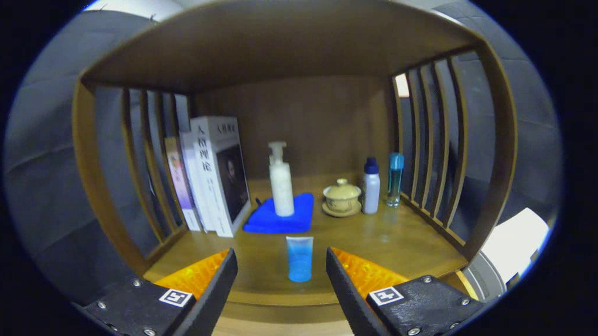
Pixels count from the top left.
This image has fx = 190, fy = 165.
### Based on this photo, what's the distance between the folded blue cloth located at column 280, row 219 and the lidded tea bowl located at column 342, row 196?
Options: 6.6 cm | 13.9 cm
13.9 cm

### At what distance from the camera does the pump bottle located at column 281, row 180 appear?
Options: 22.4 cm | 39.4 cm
39.4 cm

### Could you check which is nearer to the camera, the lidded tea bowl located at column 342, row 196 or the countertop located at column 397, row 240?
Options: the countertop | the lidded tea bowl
the countertop

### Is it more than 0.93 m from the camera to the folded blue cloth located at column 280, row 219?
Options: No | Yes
No

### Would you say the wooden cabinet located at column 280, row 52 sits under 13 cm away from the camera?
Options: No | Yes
No

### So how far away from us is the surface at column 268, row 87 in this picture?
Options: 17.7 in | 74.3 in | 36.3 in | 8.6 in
17.7 in

